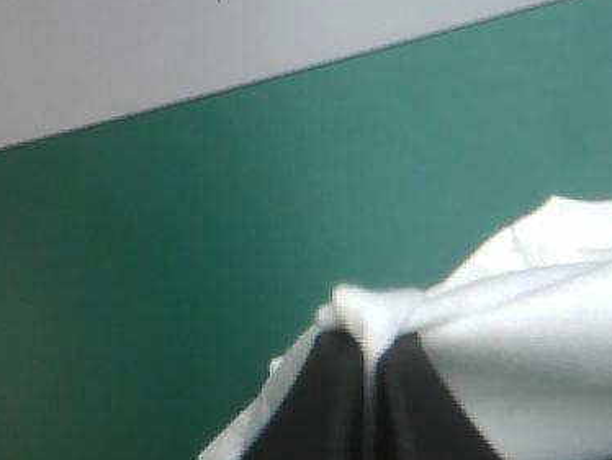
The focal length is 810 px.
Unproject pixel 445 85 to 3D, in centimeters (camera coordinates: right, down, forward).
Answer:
(8.5, -8.8, 48.5)

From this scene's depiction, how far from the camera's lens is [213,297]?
446 mm

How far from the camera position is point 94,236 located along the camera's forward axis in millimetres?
475

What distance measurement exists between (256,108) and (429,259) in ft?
0.486

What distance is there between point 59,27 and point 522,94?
1421 mm

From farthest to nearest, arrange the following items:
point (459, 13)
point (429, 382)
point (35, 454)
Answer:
1. point (459, 13)
2. point (35, 454)
3. point (429, 382)

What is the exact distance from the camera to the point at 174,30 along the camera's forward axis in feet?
5.343

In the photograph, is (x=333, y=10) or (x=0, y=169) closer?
(x=0, y=169)

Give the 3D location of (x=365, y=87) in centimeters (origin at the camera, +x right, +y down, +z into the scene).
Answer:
(3.7, -8.8, 49.5)

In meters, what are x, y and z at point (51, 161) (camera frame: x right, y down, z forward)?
(-0.154, -0.042, 0.504)

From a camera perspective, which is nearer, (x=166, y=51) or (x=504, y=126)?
(x=504, y=126)

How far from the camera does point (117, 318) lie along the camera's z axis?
0.449 meters

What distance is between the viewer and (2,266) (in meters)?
0.476

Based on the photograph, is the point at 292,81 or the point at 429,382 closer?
the point at 429,382

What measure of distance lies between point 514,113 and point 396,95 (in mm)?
72

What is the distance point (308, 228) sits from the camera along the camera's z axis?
455 millimetres

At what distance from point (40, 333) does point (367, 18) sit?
1208 mm

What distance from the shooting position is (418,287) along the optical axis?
42.9 cm

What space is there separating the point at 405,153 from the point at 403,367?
373 millimetres

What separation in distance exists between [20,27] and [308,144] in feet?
4.671

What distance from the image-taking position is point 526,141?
459 mm

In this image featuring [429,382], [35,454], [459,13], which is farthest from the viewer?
[459,13]

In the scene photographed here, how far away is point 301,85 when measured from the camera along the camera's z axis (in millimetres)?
503
